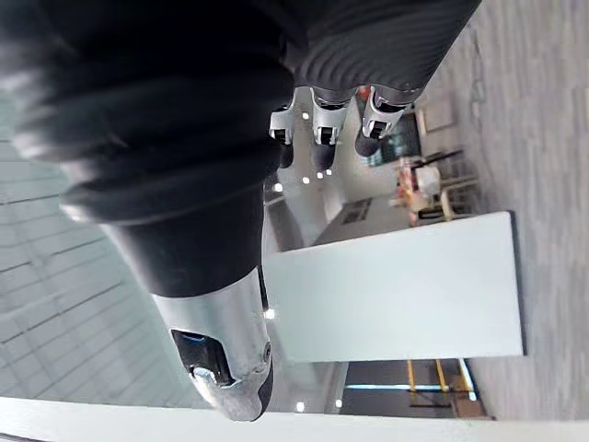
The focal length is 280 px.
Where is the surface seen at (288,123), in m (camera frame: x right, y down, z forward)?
(0.001, -0.057, 0.148)

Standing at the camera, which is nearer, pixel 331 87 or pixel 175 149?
pixel 175 149

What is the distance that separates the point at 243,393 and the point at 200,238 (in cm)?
5.2

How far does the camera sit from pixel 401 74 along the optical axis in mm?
89

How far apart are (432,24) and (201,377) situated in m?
0.114

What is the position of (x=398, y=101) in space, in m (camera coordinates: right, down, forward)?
(0.046, -0.053, 0.114)

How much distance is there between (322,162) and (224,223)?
5.40 inches

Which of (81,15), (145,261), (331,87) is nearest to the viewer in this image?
(81,15)

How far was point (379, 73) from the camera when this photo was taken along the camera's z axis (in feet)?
0.287

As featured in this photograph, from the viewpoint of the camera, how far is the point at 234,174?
0.059m

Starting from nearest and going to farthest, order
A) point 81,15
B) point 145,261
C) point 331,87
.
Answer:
point 81,15 → point 145,261 → point 331,87

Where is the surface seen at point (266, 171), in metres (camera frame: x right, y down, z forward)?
(-0.005, -0.014, 0.066)

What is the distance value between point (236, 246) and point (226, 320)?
20 mm

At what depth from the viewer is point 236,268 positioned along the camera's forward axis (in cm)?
7.1

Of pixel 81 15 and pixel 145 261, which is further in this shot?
pixel 145 261

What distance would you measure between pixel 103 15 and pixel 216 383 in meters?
0.086

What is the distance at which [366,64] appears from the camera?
8.3cm

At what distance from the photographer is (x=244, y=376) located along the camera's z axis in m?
0.081

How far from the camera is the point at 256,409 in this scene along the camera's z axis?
9.1 centimetres

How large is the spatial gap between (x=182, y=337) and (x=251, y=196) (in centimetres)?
4.1

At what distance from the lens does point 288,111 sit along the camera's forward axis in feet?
0.460

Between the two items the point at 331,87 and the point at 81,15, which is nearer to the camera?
the point at 81,15

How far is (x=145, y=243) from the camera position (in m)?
0.061
